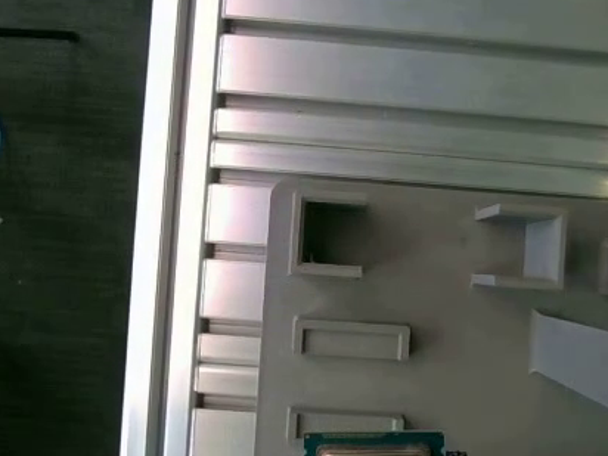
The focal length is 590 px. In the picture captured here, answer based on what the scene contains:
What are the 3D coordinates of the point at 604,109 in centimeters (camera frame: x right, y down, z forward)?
(16.4, -6.4, 31.0)

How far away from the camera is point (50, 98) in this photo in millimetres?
1192

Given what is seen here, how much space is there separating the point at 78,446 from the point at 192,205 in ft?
3.336

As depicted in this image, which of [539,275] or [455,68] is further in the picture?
[455,68]

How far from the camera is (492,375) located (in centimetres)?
29.9

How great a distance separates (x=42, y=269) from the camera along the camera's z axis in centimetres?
116.9

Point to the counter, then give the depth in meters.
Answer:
[486, 73], 0.313 meters

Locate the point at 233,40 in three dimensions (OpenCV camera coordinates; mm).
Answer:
(-37, -99, 318)

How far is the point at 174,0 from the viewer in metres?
0.319

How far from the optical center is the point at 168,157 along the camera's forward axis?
1.038 feet

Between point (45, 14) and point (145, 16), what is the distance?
0.657 ft

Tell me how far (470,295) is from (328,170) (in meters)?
0.100

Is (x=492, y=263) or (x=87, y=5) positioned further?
(x=87, y=5)

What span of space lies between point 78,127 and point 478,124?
1.034m

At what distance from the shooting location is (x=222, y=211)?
0.314 m

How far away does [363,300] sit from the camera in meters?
0.303

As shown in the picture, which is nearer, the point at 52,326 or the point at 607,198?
the point at 607,198

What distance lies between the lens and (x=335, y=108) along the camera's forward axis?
31.6 centimetres

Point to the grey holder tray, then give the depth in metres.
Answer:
(459, 369), 0.300 metres
